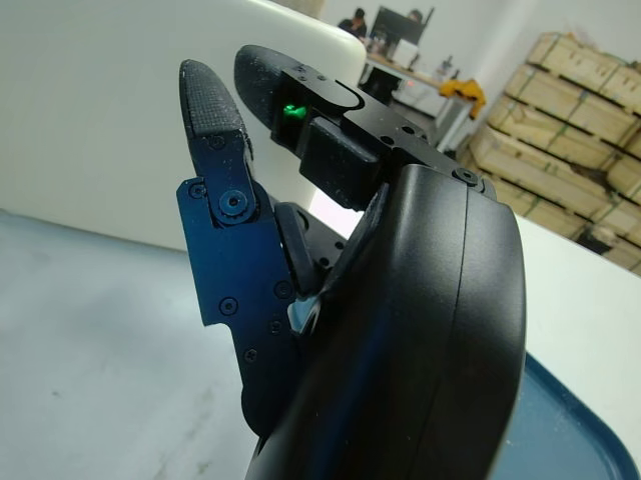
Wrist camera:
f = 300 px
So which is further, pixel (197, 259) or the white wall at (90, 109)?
The white wall at (90, 109)

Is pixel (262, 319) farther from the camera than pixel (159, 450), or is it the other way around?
Pixel (159, 450)

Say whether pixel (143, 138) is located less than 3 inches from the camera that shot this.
No

